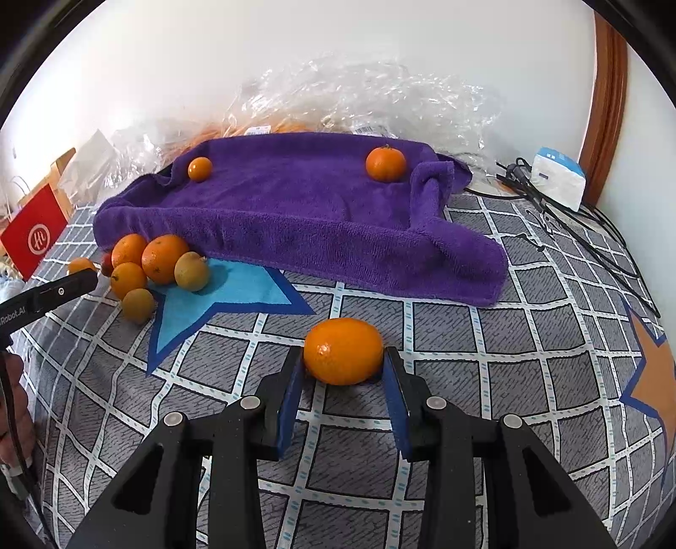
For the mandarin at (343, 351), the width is 0.034 meters.
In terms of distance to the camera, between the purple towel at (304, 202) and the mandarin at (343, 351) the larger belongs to the purple towel.
